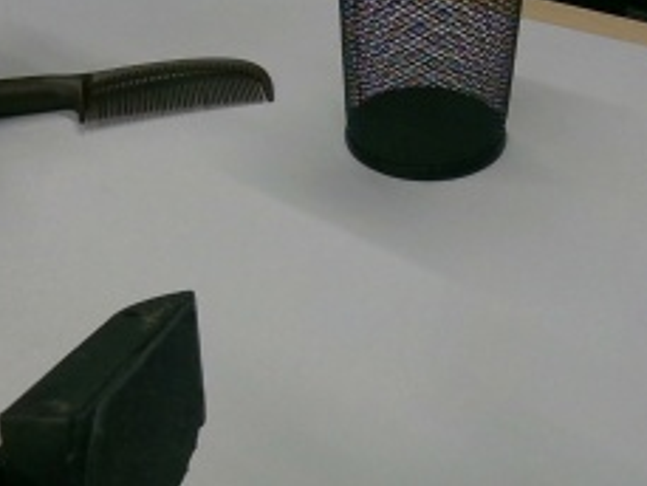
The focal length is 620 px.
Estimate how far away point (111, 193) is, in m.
0.29
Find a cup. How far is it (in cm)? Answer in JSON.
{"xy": [428, 1], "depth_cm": 23.4}
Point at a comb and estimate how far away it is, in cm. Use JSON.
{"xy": [156, 89], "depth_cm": 34.4}
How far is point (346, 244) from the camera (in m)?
0.26
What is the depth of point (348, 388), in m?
0.21
